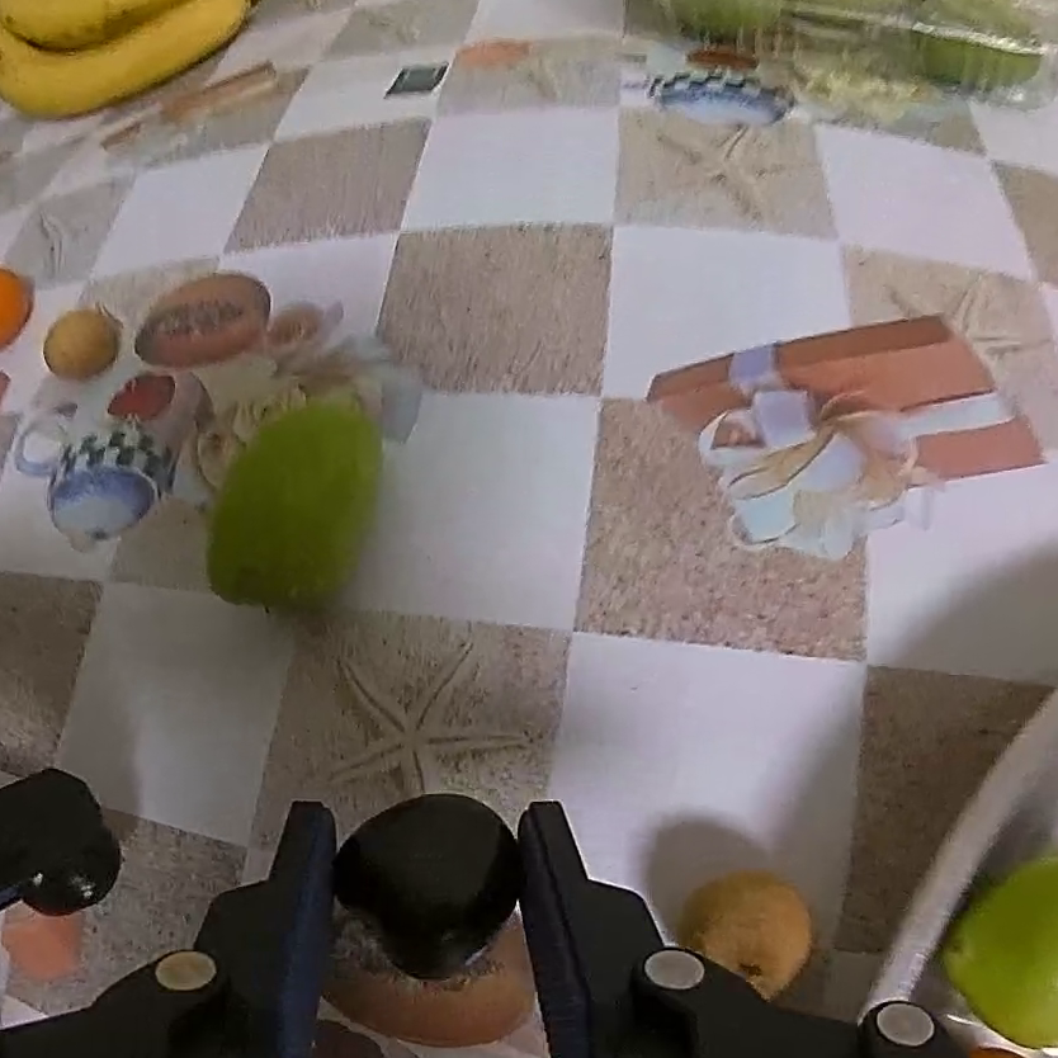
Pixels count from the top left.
Would sliding the green fruit at pixel (x=291, y=518) rightward in the image start closing the horizontal gap to the small brownish round fruit at pixel (x=749, y=919)?
Yes.

When the small brownish round fruit at pixel (x=749, y=919) and the green fruit at pixel (x=291, y=518) are slid together sideways, which edge of the green fruit at pixel (x=291, y=518) makes contact, left or right?
Right.

